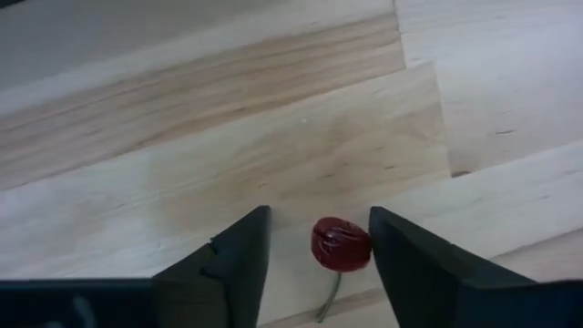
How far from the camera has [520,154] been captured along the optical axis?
11.2cm

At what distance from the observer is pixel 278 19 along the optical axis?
0.316 ft

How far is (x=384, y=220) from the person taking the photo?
0.299ft

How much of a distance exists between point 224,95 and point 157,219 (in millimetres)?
52

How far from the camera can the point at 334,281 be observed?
119mm

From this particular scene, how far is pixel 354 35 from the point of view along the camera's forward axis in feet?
0.32

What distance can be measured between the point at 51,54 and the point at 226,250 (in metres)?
0.09

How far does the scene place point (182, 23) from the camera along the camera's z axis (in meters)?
0.10

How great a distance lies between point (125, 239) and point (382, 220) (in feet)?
0.31

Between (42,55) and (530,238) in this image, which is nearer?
(42,55)

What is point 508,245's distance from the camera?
120 mm

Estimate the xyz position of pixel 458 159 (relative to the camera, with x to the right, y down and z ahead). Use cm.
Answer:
(6.2, -0.3, 11.1)

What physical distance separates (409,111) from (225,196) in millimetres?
73

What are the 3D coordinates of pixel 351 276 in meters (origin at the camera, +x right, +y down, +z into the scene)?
(0.023, 0.044, 0.119)

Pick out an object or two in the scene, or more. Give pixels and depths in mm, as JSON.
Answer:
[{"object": "small dark red cherry", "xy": [342, 245], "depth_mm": 96}]

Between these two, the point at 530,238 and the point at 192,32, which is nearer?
the point at 192,32

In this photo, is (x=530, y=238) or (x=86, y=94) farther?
(x=530, y=238)

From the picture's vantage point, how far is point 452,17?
9.9 cm
